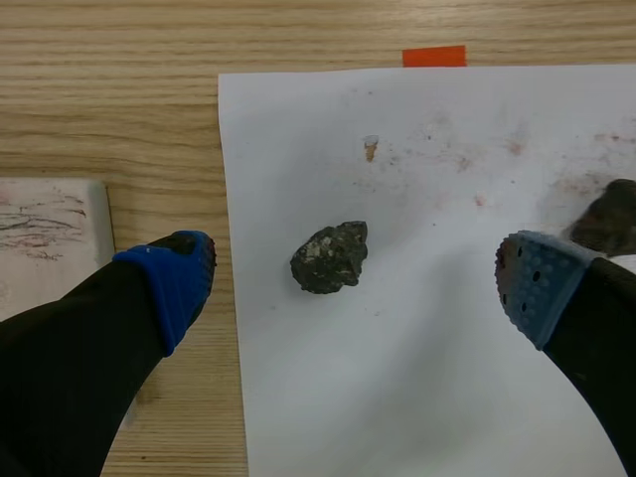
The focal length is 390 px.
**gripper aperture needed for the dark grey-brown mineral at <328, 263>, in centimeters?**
Side to side, the width of the dark grey-brown mineral at <328, 263> is about 2.7 centimetres.

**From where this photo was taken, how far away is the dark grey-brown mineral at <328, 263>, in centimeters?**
The depth of the dark grey-brown mineral at <328, 263> is 12.9 centimetres.

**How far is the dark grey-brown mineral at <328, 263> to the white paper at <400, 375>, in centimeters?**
Measured in 3D, the distance from the dark grey-brown mineral at <328, 263> to the white paper at <400, 375> is 6.3 centimetres.

